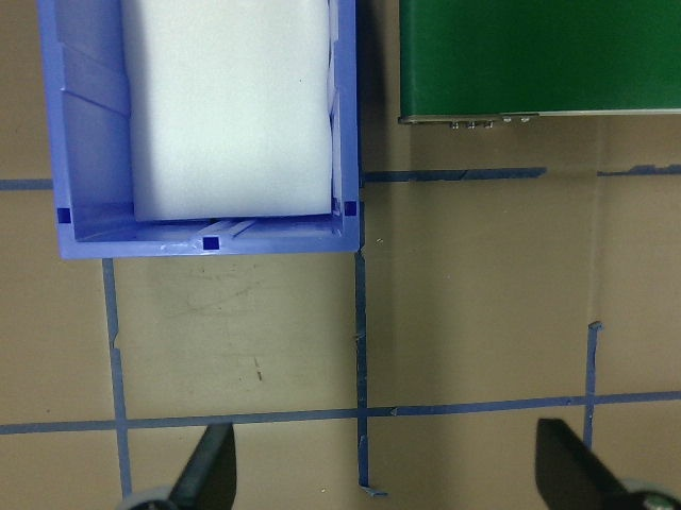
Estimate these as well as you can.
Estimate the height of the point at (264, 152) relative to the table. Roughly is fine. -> 32 millimeters
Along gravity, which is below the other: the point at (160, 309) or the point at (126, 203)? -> the point at (160, 309)
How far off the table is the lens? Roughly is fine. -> 474 millimeters
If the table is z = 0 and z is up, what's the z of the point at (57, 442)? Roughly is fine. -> 0 millimeters
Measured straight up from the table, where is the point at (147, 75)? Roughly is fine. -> 34 millimeters
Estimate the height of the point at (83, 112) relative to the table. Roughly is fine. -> 110 millimeters
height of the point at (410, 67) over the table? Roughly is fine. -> 67 millimeters
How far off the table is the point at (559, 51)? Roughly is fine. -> 70 millimeters
